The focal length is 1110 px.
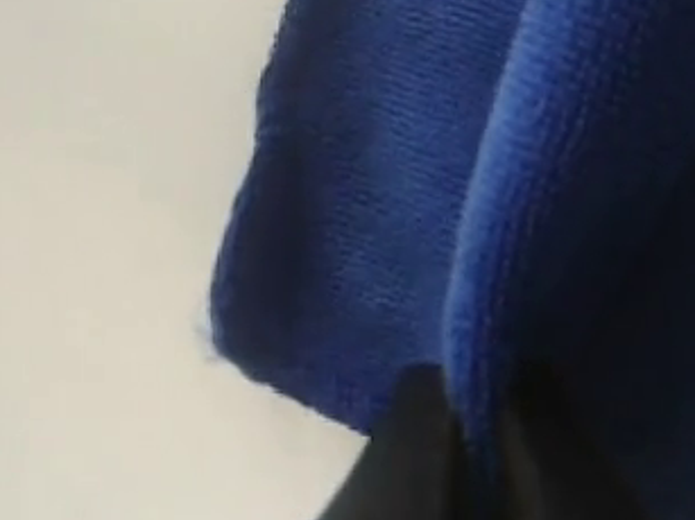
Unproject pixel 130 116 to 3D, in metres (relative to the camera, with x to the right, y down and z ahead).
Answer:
(-0.039, -0.026, 0.204)

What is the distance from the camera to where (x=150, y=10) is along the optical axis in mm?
201

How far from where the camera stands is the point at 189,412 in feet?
0.643

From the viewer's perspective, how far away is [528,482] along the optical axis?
0.092m

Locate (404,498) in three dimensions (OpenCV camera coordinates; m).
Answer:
(0.005, 0.019, 0.090)

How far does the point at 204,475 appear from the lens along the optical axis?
0.193 m

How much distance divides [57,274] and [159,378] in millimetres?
32

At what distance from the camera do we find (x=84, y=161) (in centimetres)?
21.2

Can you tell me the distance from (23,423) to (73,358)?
0.018 m

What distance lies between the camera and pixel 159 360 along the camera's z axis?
200mm

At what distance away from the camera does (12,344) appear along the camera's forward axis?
223 millimetres

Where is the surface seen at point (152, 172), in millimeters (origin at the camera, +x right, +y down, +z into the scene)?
(-34, -16, 201)

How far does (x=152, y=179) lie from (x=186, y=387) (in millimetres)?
37

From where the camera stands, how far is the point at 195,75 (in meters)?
0.194

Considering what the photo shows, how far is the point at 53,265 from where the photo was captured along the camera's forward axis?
21.7 cm
